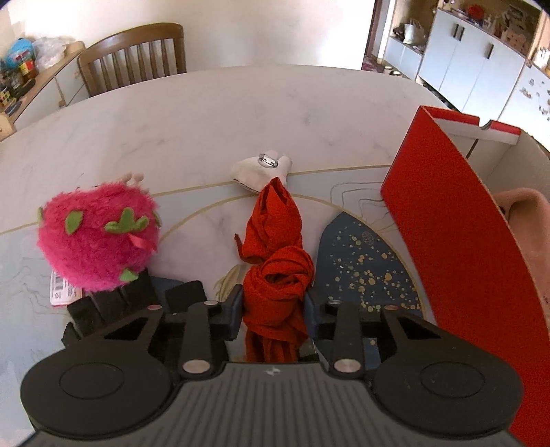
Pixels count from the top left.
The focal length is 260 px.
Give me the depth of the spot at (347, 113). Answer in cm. 33 cm.
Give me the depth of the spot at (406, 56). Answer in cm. 196 cm.
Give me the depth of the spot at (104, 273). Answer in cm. 14 cm.
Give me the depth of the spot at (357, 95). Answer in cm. 37 cm.
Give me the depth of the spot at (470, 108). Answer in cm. 147 cm.
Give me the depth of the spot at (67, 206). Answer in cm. 12 cm.
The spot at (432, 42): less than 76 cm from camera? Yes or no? No.
